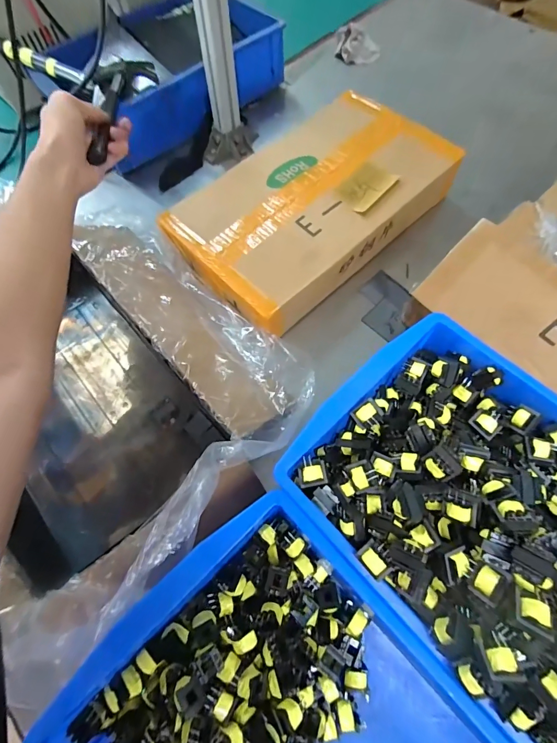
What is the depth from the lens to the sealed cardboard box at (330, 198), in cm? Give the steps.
Edges: (212, 289), (413, 120)
Actual size across the line of sight ≈ 34.7 cm
Size in pixels = √((413 − 212)² + (289 − 120)²) = 263 px
Focal length ≈ 360 px
Distance = focal length × actual size ÷ size in pixels = 360 × 34.7 ÷ 263 = 47.5 cm
